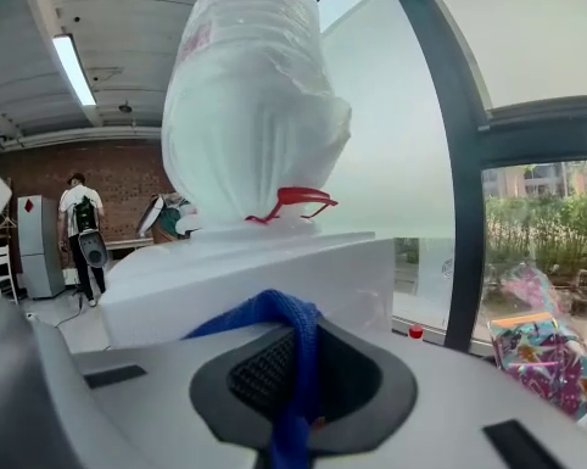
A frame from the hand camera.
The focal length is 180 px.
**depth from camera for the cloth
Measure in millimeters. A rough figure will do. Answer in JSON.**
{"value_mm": 93}

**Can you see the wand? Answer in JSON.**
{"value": false}

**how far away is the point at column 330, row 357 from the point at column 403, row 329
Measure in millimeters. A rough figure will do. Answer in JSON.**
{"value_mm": 721}

